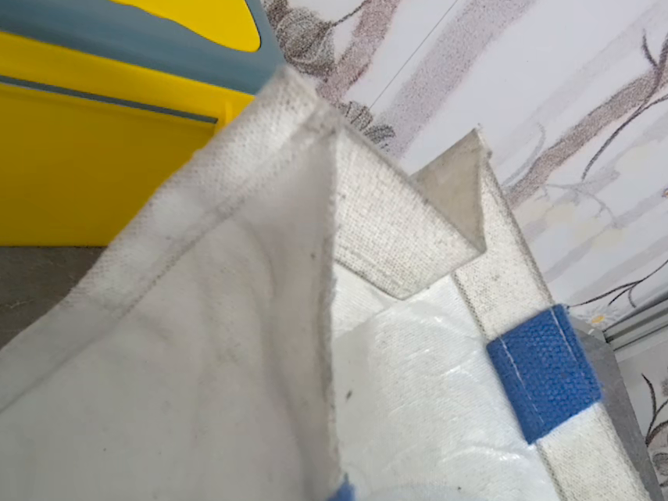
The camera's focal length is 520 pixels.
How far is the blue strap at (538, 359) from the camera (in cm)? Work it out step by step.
Real size ≈ 4.1 cm
Opposite edges: (522, 323), (565, 420)
Size in pixels = sqrt((565 - 522)^2 + (420 - 323)^2) = 106 px
Depth = focal length * real size / size in pixels = 520 * 4.1 / 106 = 20.1 cm
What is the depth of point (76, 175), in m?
0.251
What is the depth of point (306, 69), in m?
0.470
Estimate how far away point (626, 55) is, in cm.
48.3
